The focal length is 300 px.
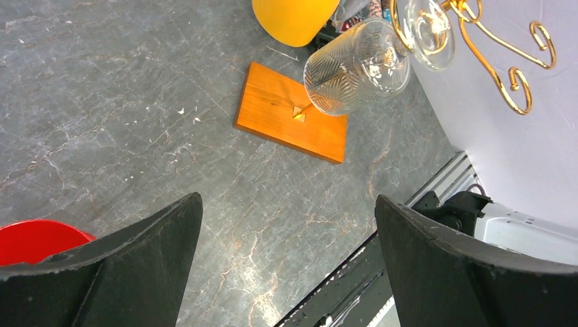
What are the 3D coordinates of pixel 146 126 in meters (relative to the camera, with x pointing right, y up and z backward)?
(-0.206, 0.053, -0.409)

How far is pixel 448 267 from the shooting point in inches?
3.16

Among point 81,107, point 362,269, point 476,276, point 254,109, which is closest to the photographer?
point 476,276

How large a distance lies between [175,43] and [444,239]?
1.579ft

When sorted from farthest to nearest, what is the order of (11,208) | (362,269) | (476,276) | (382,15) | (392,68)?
(382,15), (362,269), (11,208), (392,68), (476,276)

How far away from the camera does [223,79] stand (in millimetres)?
484

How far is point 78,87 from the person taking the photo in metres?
0.377

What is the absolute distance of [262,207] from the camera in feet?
1.549

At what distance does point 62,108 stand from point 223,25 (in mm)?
278

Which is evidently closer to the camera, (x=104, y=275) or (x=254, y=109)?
(x=104, y=275)

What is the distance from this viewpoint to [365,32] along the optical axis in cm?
23.3

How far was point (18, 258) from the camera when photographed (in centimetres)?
22.5

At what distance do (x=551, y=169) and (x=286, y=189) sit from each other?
0.635 metres

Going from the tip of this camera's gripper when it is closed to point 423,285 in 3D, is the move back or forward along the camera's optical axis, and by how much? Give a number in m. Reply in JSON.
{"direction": "back", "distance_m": 0.054}

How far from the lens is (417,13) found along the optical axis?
7.99 inches

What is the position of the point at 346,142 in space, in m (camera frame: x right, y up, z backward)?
(0.106, 0.045, -0.593)

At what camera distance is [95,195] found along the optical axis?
14.30 inches

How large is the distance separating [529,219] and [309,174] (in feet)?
1.193

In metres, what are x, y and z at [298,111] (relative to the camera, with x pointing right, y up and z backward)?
(0.009, 0.094, -0.524)

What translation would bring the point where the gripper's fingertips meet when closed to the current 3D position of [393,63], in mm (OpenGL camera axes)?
(81, 99, -82)

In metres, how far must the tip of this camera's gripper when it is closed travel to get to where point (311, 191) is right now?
0.379

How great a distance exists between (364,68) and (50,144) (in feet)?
1.219

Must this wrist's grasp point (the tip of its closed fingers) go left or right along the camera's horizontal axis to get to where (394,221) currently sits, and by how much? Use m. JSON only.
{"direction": "right", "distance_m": 0.044}

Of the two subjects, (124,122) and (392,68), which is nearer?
(392,68)

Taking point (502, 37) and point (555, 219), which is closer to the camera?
point (502, 37)

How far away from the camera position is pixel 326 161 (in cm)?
55.6

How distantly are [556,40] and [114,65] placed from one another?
2.614ft
